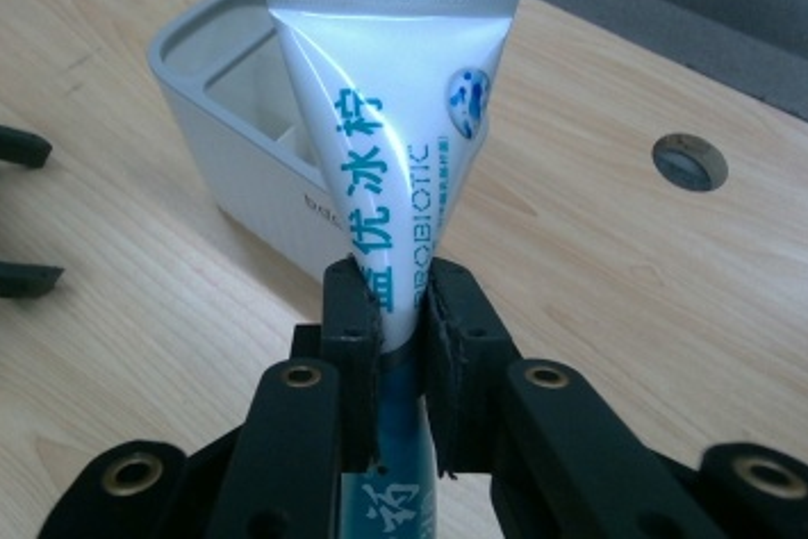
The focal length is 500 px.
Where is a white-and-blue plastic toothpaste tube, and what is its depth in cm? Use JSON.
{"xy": [385, 173], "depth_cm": 8.2}
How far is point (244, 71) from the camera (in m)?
0.229
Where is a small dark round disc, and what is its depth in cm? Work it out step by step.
Location: (690, 160)
Edge pixels: (664, 137), (716, 188)
Size in pixels = √((716 - 664)² + (188 - 137)²) = 73 px
Real size ≈ 4.8 cm
Depth = focal length × real size / size in pixels = 500 × 4.8 / 73 = 32.9 cm
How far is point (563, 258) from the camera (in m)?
0.300
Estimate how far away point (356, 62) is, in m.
0.078
